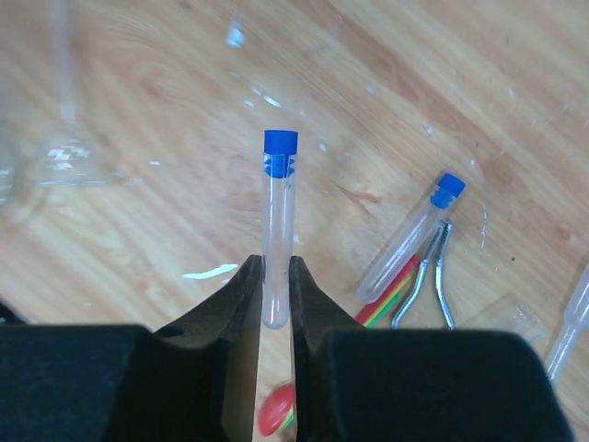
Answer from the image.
Teleop here, how wide is the blue-capped test tube at 281,143 so I can set the jaws?
=> 11mm
